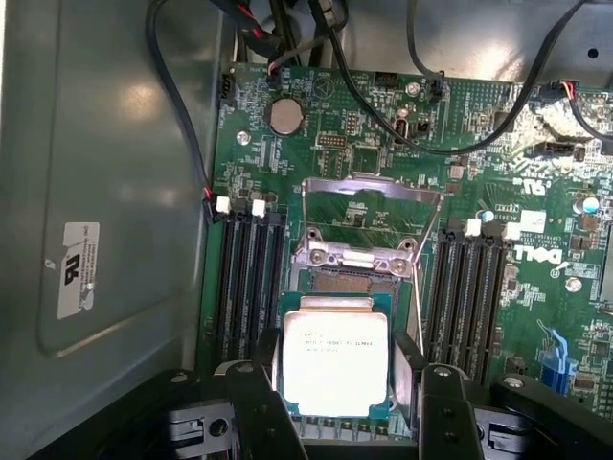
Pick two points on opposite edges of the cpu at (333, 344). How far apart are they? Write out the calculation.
True size ≈ 4.5 cm
Opposite edges: (332, 417), (334, 295)
Apparent size = √((334 − 332)² + (417 − 295)²) = 122 px
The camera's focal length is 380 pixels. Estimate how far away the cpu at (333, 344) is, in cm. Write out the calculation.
Distance from the camera = focal length × true size ÷ apparent size = 380 × 4.5 ÷ 122 = 14.0 cm
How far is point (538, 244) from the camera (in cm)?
21.2
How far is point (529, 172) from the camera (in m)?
0.210
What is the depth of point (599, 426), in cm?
7.9
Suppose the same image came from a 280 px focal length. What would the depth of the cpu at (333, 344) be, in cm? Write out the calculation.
Distance from the camera = focal length × true size ÷ apparent size = 280 × 4.5 ÷ 122 = 10.3 cm
